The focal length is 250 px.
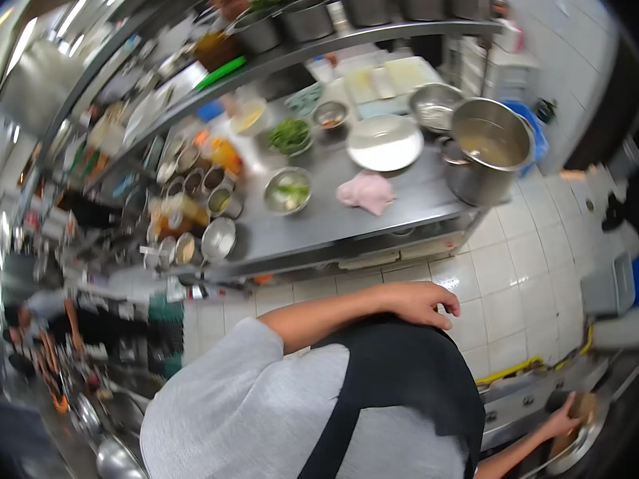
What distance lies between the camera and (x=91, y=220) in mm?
1338

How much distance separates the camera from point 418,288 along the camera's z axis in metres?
0.37

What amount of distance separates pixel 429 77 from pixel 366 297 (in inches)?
39.26

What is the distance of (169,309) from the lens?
5.968 ft

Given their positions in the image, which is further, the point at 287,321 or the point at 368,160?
the point at 368,160

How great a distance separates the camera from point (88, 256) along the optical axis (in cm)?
166.2

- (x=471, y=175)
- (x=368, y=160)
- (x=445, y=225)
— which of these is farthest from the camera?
(x=445, y=225)

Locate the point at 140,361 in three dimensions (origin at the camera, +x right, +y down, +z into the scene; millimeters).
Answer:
(-1665, 1176, 1635)

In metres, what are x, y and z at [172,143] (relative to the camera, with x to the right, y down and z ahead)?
(-0.798, -0.524, 1.094)

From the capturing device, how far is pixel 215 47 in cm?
43.6

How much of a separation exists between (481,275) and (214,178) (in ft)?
5.00

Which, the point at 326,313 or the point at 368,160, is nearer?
the point at 326,313

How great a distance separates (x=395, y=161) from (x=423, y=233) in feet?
1.41

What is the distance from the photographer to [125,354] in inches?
63.52

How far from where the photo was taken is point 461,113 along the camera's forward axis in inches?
19.86

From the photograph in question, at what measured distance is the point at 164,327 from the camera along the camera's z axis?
5.803 ft

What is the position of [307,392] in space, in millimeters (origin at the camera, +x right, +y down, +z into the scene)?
(-9, 135, 186)

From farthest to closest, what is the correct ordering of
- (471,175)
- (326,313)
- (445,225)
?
1. (445,225)
2. (471,175)
3. (326,313)

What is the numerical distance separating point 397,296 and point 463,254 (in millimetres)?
1271

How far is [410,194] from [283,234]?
1.435 feet

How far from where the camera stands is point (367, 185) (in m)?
0.74

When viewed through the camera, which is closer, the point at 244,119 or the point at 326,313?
the point at 326,313

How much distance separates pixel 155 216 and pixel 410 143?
98.8 cm
